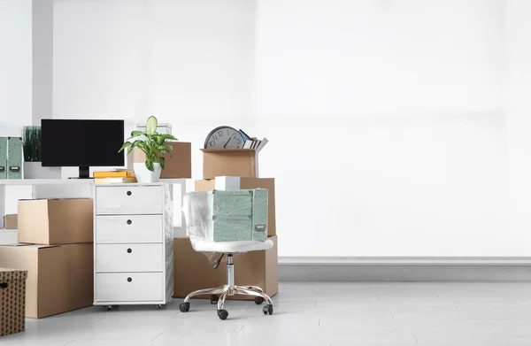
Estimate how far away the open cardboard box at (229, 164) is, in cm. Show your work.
Endpoints: (202, 164), (257, 162)
True size ≈ 36.4 cm
Size in pixels = √((257 − 202)² + (164 − 162)²) = 55 px
Focal length ≈ 620 px
Depth = focal length × true size / size in pixels = 620 × 36.4 / 55 = 410.3 cm
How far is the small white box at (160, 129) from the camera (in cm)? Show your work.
Endpoints: (136, 126), (172, 129)
True size ≈ 24.0 cm
Size in pixels = √((172 − 136)² + (129 − 126)²) = 36 px
Depth = focal length × true size / size in pixels = 620 × 24.0 / 36 = 413.3 cm
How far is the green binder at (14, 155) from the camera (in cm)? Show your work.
Endpoints: (15, 137), (15, 179)
True size ≈ 26.2 cm
Size in pixels = 179 − 137 = 42 px
Depth = focal length × true size / size in pixels = 620 × 26.2 / 42 = 386.8 cm
